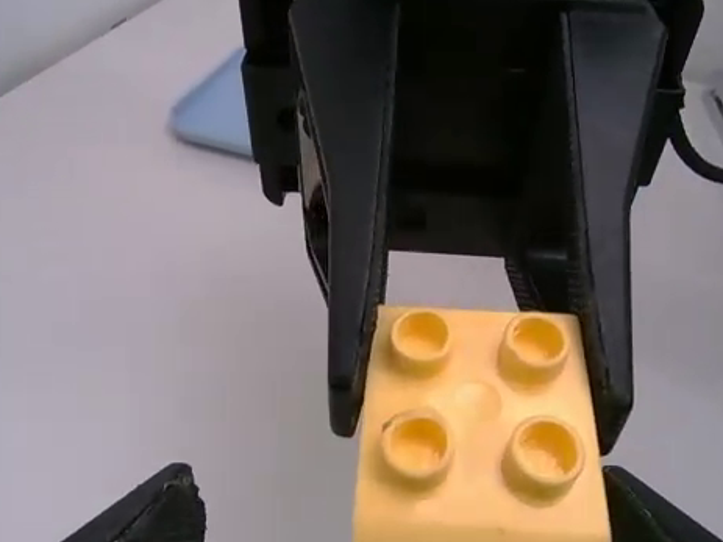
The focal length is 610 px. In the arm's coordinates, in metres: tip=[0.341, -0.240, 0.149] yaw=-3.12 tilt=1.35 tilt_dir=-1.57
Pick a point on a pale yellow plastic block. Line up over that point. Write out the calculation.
Pale yellow plastic block: pixel (478, 508)
Going straight down, the gripper lands at: (392, 499)
Offset right in the picture ≈ 0.008 m
Offset up in the picture ≈ -0.012 m
Picture right, in the arm's axes = (cos(yaw), sin(yaw)) = (cos(-3.12), sin(-3.12)) = (-1.000, -0.022)
Picture up, in the arm's axes = (-sin(yaw), cos(yaw)) = (0.022, -1.000)
Move = offset right × picture right + offset up × picture up = 0.008 × (-1.000, -0.022) + (-0.012) × (0.022, -1.000) = (-0.008, 0.012) m
New position = tip + move = (0.341, -0.240) + (-0.008, 0.012) = (0.333, -0.228) m
Length of the move = √((-0.008)² + 0.012²) = 0.014 m
Lined up to begin with (within 0.02 m)? 0.014 < 0.02, so yes
